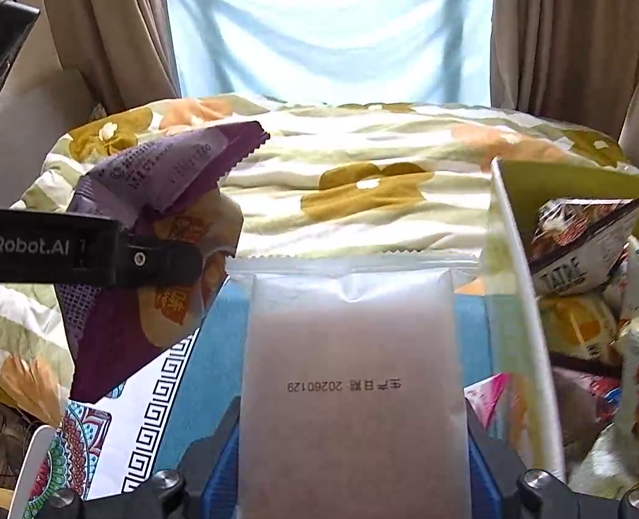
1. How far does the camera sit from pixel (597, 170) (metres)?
0.276 metres from the camera.
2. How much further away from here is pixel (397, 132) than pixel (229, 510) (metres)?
0.885 metres, approximately.
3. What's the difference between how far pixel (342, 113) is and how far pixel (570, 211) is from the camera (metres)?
My estimate is 0.860 metres.
